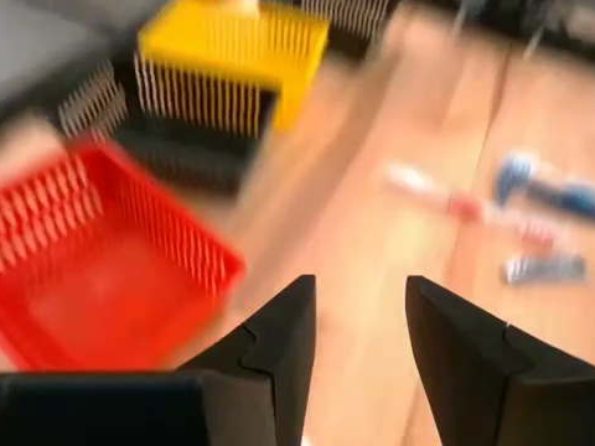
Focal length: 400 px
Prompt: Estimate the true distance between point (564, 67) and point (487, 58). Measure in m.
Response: My estimate is 0.11 m.

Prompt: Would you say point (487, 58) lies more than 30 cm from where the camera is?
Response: Yes.

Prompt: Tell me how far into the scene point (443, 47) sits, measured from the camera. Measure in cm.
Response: Roughly 52 cm.

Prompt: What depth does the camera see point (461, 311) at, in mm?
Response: Point (461, 311) sits about 78 mm away.

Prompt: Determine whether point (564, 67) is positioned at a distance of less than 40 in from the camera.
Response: Yes.

